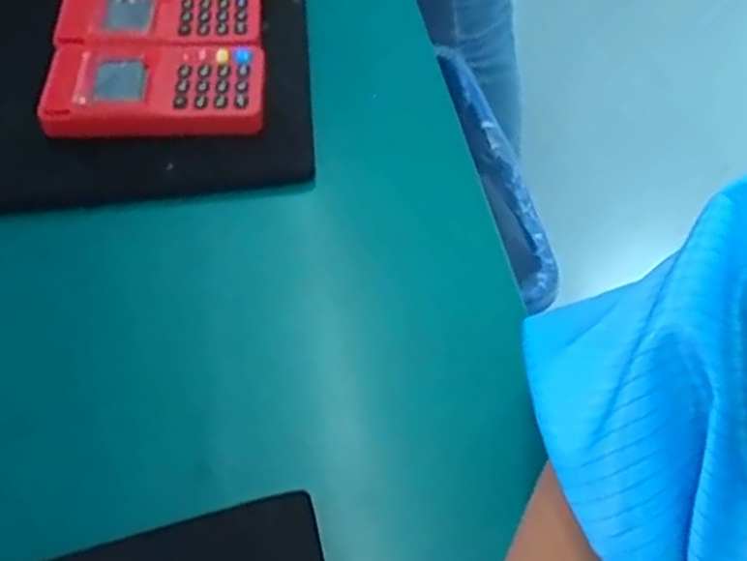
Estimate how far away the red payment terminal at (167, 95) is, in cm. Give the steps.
Endpoints: (41, 92), (264, 90)
Physical size ≈ 12.7 cm
Size in the image = √((264 - 41)² + (92 - 90)²) = 223 px
Focal length ≈ 780 px
Depth = focal length × physical size / size in the image = 780 × 12.7 / 223 = 44.4 cm
